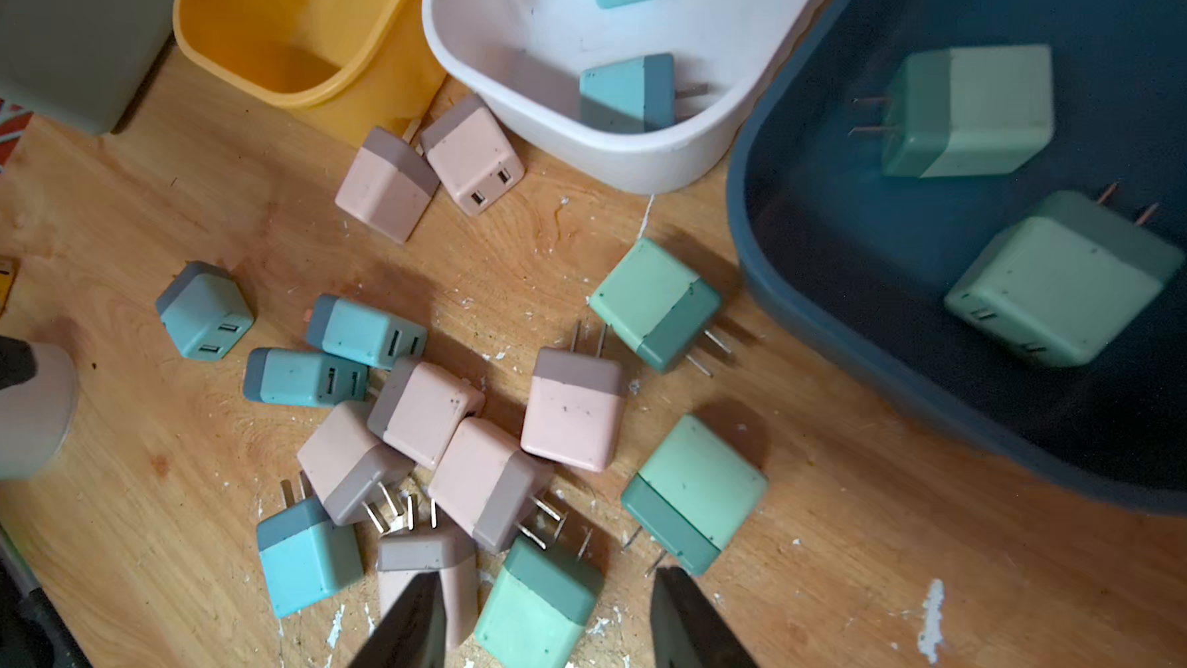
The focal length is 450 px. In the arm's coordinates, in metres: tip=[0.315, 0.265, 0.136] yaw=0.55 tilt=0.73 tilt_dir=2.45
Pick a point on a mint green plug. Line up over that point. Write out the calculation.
Mint green plug: pixel (970, 98)
Spot straight below the gripper: (621, 515)
Error right in the image: about 0.141 m
Error up in the image: about 0.152 m
Image right, in the arm's axes = (cos(yaw), sin(yaw)) = (cos(0.55), sin(0.55)) = (0.853, 0.523)
Image up, in the arm's axes = (-sin(yaw), cos(yaw)) = (-0.523, 0.853)
Move = error right * image right + error up * image up = 0.141 * (0.853, 0.523) + 0.152 * (-0.523, 0.853) = (0.041, 0.203) m
Target = tip + move = (0.315, 0.265) + (0.041, 0.203) = (0.356, 0.468) m
Distance to move = sqrt(0.041^2 + 0.203^2) = 0.207 m
Lined up already (within 0.02 m)? 0.207 >= 0.02, so no
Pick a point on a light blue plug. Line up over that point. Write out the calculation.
Light blue plug: pixel (204, 314)
Spot straight below the gripper: (621, 515)
Error right in the image: about -0.246 m
Error up in the image: about 0.099 m
Image right, in the arm's axes = (cos(yaw), sin(yaw)) = (cos(0.55), sin(0.55)) = (0.853, 0.523)
Image up, in the arm's axes = (-sin(yaw), cos(yaw)) = (-0.523, 0.853)
Move = error right * image right + error up * image up = -0.246 * (0.853, 0.523) + 0.099 * (-0.523, 0.853) = (-0.262, -0.044) m
Target = tip + move = (0.315, 0.265) + (-0.262, -0.044) = (0.053, 0.221) m
Distance to move = sqrt((-0.262)^2 + (-0.044)^2) = 0.266 m
Lined up already (within 0.02 m)? 0.266 >= 0.02, so no
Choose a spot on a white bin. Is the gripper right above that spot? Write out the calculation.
White bin: pixel (519, 28)
Spot straight below the gripper: (621, 515)
Error right in the image: about -0.052 m
Error up in the image: about 0.251 m
Image right, in the arm's axes = (cos(yaw), sin(yaw)) = (cos(0.55), sin(0.55)) = (0.853, 0.523)
Image up, in the arm's axes = (-sin(yaw), cos(yaw)) = (-0.523, 0.853)
Move = error right * image right + error up * image up = -0.052 * (0.853, 0.523) + 0.251 * (-0.523, 0.853) = (-0.176, 0.187) m
Target = tip + move = (0.315, 0.265) + (-0.176, 0.187) = (0.139, 0.452) m
Distance to move = sqrt((-0.176)^2 + 0.187^2) = 0.257 m
Lined up (within 0.02 m)? 0.257 >= 0.02, so no
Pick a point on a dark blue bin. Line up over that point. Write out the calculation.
Dark blue bin: pixel (855, 244)
Spot straight below the gripper: (621, 515)
Error right in the image: about 0.106 m
Error up in the image: about 0.112 m
Image right, in the arm's axes = (cos(yaw), sin(yaw)) = (cos(0.55), sin(0.55)) = (0.853, 0.523)
Image up, in the arm's axes = (-sin(yaw), cos(yaw)) = (-0.523, 0.853)
Move = error right * image right + error up * image up = 0.106 * (0.853, 0.523) + 0.112 * (-0.523, 0.853) = (0.032, 0.151) m
Target = tip + move = (0.315, 0.265) + (0.032, 0.151) = (0.347, 0.416) m
Distance to move = sqrt(0.032^2 + 0.151^2) = 0.154 m
Lined up already (within 0.02 m)? 0.154 >= 0.02, so no
